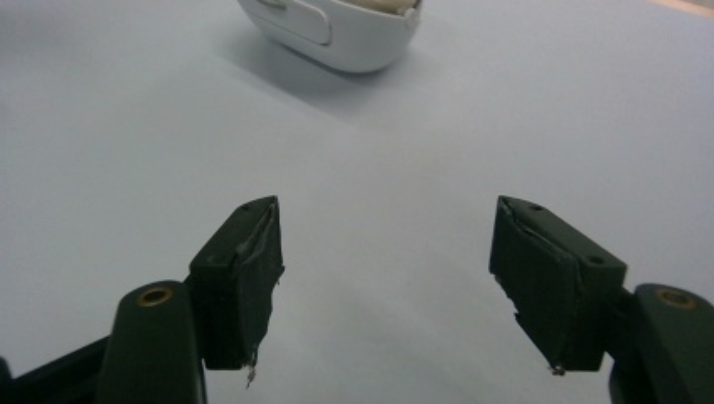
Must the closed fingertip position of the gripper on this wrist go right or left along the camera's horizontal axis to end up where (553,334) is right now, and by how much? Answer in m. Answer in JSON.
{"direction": "right", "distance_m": 0.031}

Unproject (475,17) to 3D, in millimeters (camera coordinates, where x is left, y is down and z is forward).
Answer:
(-96, -148, 293)

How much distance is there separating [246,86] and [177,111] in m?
0.048

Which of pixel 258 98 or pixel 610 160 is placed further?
pixel 258 98

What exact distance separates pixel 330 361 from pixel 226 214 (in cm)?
9.4

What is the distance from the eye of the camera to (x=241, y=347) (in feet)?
0.233

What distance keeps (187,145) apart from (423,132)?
146 millimetres

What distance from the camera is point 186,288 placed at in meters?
0.067

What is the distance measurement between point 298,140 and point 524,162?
0.135 metres

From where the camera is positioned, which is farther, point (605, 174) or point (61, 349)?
point (605, 174)

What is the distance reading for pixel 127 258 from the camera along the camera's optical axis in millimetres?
185

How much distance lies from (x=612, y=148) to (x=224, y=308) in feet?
0.784

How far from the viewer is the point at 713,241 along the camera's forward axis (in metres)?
0.186

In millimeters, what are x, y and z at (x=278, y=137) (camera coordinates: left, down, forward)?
(48, -40, 227)

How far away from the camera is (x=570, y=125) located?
22.9cm

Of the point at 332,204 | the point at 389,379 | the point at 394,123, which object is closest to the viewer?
the point at 389,379

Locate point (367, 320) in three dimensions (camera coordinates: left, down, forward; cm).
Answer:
(-0.5, 5.4, 16.6)

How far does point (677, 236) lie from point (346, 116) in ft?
0.634

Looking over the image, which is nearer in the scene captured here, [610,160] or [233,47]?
[610,160]

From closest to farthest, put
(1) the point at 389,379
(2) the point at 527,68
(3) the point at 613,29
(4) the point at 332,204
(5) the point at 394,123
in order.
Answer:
(1) the point at 389,379, (4) the point at 332,204, (5) the point at 394,123, (2) the point at 527,68, (3) the point at 613,29

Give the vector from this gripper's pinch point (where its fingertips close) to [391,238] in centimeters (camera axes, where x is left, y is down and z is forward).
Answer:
(-0.9, 1.2, 7.6)

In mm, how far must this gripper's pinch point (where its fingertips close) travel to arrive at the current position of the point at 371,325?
72

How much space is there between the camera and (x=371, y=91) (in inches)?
9.75

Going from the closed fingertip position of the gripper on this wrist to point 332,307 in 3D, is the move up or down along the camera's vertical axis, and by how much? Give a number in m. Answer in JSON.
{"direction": "down", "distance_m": 0.042}

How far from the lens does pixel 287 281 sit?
6.96 inches

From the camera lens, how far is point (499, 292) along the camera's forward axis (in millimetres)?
173

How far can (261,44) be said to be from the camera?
0.914ft
